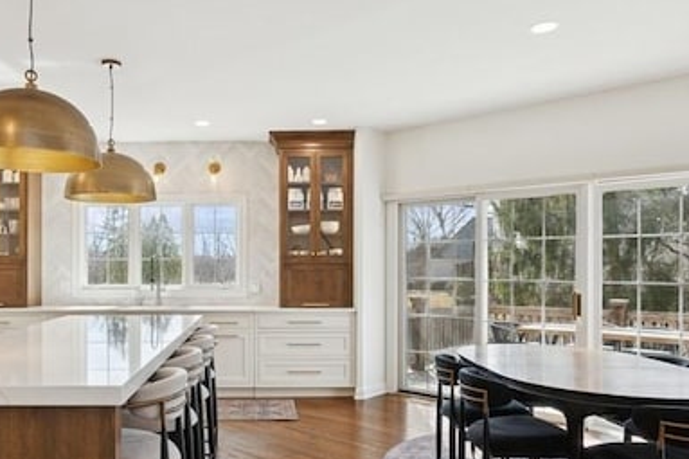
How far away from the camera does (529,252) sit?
5.13 metres

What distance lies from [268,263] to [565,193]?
282 centimetres

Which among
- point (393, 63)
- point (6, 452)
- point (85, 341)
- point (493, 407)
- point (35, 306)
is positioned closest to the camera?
point (6, 452)

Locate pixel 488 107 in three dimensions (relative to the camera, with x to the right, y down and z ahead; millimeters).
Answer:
(1169, -1011, 5133)

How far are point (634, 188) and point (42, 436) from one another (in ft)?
14.5

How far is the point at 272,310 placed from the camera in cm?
542

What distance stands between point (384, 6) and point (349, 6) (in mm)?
178

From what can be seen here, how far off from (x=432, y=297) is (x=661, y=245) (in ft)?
6.23

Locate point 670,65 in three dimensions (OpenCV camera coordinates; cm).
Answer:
(212, -107, 428)

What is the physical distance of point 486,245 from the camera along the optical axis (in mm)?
5356

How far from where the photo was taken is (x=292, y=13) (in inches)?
124

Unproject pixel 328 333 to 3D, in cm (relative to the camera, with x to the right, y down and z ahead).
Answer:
(-17, 102, 552)

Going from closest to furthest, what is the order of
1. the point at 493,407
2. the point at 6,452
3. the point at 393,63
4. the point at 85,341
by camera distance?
the point at 6,452
the point at 85,341
the point at 493,407
the point at 393,63

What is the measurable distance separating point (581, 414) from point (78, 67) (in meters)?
3.59

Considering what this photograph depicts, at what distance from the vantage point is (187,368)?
2.47m

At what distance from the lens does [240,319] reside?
5.38 metres

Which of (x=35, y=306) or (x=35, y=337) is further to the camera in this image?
(x=35, y=306)

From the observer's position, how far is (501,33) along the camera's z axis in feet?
11.7

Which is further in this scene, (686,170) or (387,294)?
(387,294)

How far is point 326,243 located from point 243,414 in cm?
189

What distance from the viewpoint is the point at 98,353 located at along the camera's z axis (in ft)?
7.30

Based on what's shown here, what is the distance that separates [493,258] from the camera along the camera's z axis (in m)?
5.32
